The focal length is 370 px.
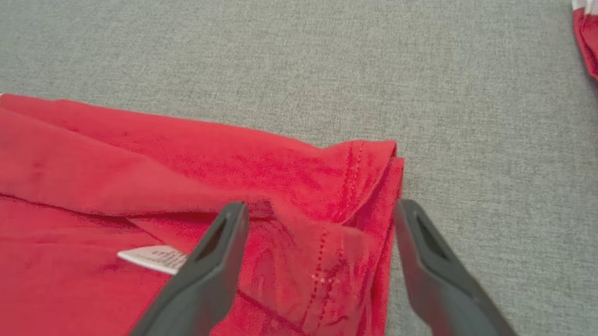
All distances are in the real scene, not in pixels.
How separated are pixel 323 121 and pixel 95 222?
4.65 inches

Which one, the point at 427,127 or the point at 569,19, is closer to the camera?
the point at 427,127

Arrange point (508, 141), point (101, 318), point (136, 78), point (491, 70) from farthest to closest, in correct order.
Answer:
point (136, 78)
point (491, 70)
point (508, 141)
point (101, 318)

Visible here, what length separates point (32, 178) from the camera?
6.98 inches

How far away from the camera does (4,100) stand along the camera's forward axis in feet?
0.712

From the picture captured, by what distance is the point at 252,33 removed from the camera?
233 mm

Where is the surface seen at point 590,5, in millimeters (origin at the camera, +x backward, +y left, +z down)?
(-195, -157, -88)

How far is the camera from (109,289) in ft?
0.505

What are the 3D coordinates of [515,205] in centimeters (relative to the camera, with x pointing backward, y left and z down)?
(-15.5, -9.2, 1.6)

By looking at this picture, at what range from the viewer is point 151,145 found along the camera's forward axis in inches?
7.07

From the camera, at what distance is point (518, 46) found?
0.201 meters

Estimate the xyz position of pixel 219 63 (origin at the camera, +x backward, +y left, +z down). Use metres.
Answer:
(-0.222, 0.046, -0.062)

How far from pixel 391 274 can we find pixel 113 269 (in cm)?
11.6

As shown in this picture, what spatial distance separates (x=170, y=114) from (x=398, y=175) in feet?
0.415

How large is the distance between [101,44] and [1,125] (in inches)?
3.47

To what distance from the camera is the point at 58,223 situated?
17.4 centimetres

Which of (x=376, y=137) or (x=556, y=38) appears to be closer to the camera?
(x=376, y=137)

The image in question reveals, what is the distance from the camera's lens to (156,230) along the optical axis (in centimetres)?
15.9

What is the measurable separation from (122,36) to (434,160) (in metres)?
0.212

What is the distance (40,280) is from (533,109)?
0.241 metres

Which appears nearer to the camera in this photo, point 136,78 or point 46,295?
point 46,295

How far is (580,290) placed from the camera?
0.135 metres

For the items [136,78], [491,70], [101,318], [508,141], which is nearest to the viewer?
[101,318]
